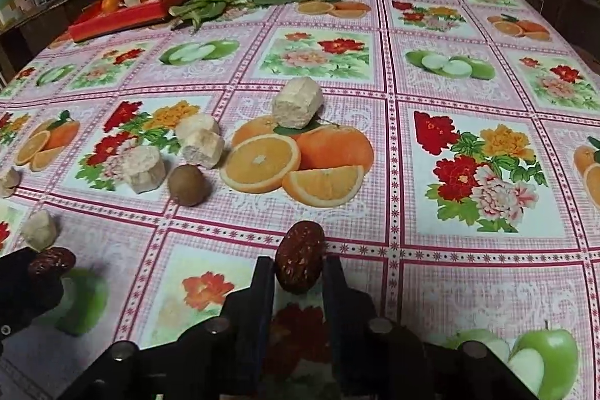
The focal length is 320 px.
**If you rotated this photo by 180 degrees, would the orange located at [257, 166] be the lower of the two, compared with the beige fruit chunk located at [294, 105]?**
No

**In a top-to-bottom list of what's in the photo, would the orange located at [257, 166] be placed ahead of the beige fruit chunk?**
No

